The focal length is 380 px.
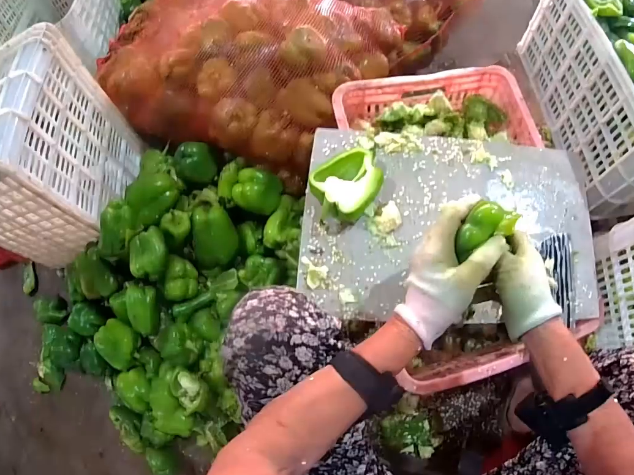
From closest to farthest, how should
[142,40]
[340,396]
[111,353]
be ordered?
1. [340,396]
2. [111,353]
3. [142,40]

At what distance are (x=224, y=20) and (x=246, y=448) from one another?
0.717 metres

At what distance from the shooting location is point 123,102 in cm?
74.9

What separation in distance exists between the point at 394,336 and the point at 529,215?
0.338 m

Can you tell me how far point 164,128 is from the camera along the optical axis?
2.405 feet

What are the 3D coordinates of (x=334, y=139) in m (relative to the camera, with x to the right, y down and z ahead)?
(0.025, -0.155, 0.584)

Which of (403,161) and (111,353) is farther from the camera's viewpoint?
(111,353)

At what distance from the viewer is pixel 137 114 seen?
2.423 ft

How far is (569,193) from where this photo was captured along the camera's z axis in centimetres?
51.1

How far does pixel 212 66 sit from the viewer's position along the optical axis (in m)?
0.676

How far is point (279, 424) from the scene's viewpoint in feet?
0.991

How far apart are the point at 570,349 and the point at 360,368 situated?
19.8 centimetres

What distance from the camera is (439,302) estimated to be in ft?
1.059

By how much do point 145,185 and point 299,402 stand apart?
57.1 centimetres

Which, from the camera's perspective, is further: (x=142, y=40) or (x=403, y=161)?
(x=142, y=40)

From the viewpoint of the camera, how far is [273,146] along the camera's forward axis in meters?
0.719

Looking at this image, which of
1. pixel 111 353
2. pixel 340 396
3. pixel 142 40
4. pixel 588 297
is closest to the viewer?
pixel 340 396

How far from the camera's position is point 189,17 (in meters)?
0.722

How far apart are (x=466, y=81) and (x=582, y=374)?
561 mm

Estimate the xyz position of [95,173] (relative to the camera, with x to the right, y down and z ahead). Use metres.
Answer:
(-0.448, -0.113, 0.643)

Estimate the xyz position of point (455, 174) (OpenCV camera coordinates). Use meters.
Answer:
(0.213, -0.098, 0.551)

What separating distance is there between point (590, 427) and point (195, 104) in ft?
2.656
